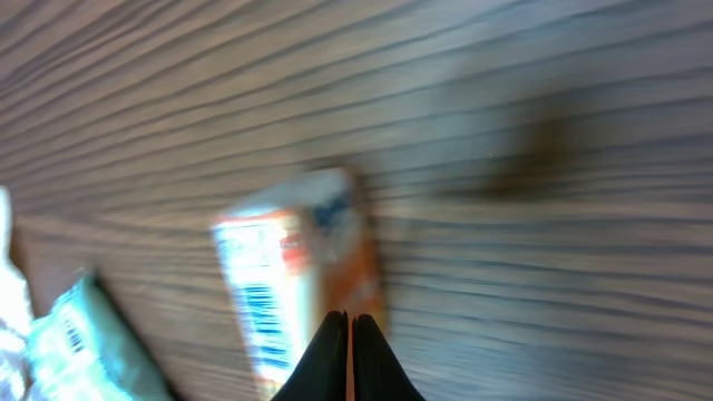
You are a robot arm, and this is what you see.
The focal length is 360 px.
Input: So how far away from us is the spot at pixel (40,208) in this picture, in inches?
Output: around 8.3 inches
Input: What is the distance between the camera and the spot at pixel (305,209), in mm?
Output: around 95 millimetres
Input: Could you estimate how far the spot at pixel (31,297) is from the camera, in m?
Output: around 0.239 metres
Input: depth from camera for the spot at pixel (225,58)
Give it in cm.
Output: around 14.1 centimetres
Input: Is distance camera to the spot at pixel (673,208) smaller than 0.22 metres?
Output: yes
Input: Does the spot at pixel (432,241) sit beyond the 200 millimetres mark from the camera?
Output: no
